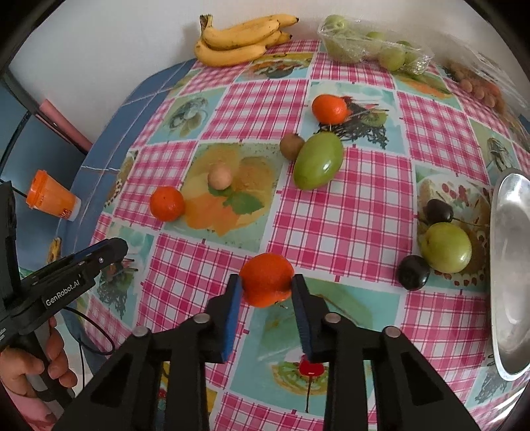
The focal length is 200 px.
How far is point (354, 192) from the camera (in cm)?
16.3
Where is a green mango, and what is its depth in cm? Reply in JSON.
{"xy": [319, 160], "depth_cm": 14.7}
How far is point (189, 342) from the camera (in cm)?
6.2
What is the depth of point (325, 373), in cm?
12.0
